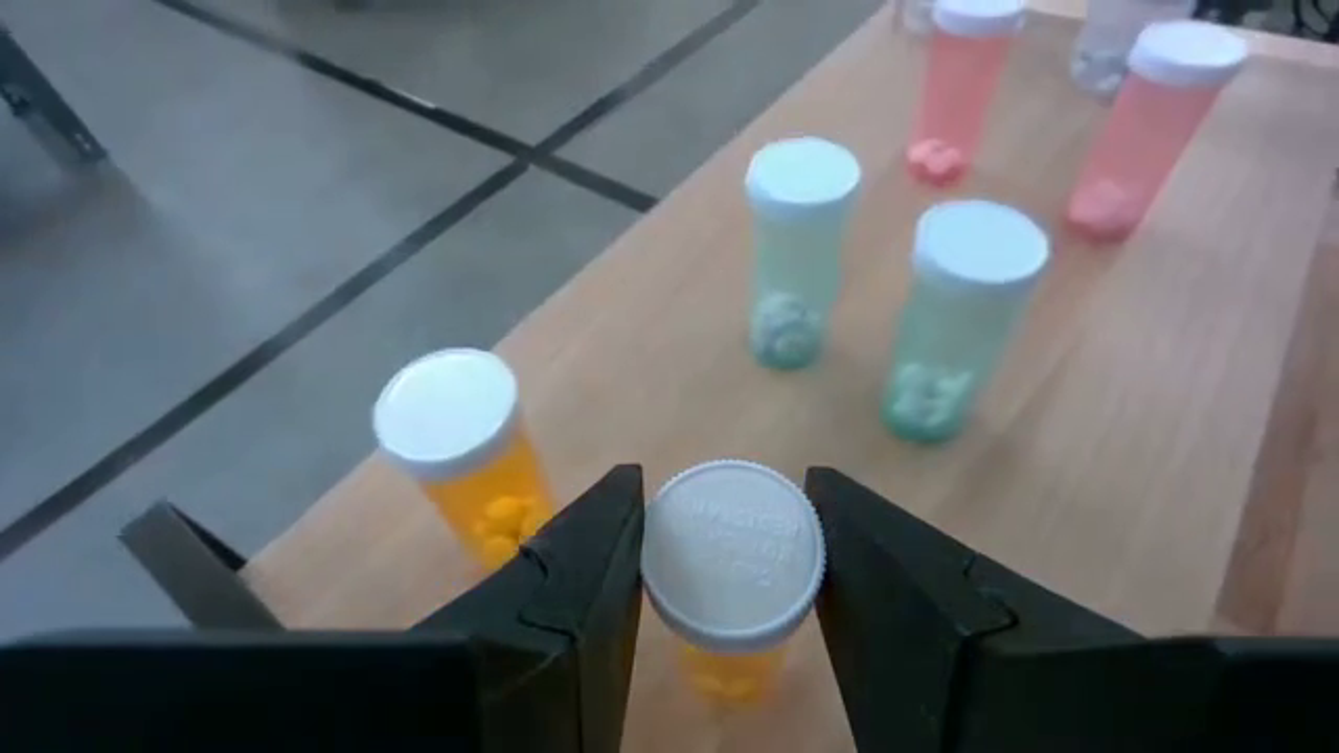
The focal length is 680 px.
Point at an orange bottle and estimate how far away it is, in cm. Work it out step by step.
Location: (729, 569)
Edge pixels: (659, 617), (822, 532)
Apparent size = √((822 − 659)² + (617 − 532)²) = 184 px
Real size ≈ 2.5 cm
Depth = focal length × real size / apparent size = 680 × 2.5 / 184 = 9.2 cm
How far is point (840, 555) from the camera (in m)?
0.088
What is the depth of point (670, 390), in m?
0.191
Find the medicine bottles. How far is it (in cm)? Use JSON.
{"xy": [963, 314], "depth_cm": 14.3}
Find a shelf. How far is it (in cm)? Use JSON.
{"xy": [1172, 419], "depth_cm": 17.3}
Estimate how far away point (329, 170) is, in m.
2.002
